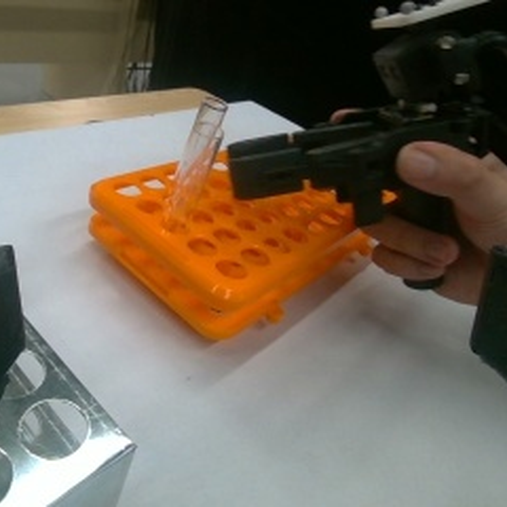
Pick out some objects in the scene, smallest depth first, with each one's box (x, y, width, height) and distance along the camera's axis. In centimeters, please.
clear glass test tube: [163, 97, 65, 133], 22.9 cm
orange test tube rack: [89, 152, 283, 188], 25.8 cm

